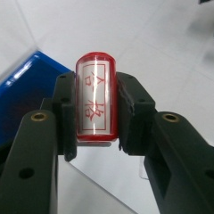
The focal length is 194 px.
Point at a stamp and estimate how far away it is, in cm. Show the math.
Location: (94, 101)
Edges: (96, 52), (96, 142)
Size in the image = 142 - 52 = 90 px
Real size ≈ 4.6 cm
Distance from the camera = focal length · real size / size in the image = 194 · 4.6 / 90 = 9.9 cm
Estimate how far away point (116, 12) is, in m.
0.305
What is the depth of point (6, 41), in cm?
25.0
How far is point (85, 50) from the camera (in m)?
0.261
